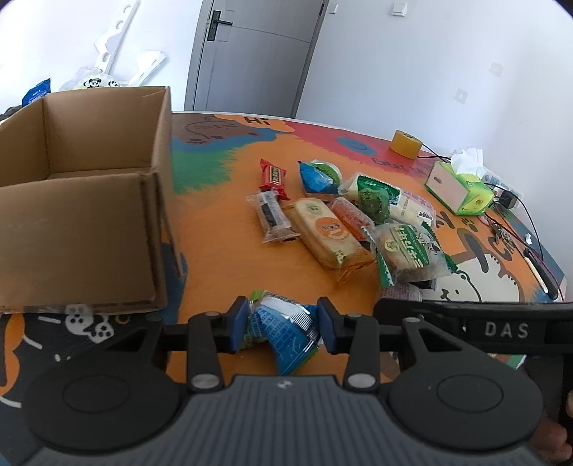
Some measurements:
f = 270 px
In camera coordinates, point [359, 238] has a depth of 255 millimetres.
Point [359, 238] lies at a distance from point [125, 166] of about 263 millimetres.
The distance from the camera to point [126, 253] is 105 millimetres.
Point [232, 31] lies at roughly 1350 millimetres from the camera.
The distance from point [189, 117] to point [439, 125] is 919 millimetres.
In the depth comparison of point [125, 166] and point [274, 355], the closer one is point [274, 355].
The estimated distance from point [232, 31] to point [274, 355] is 1918 millimetres.
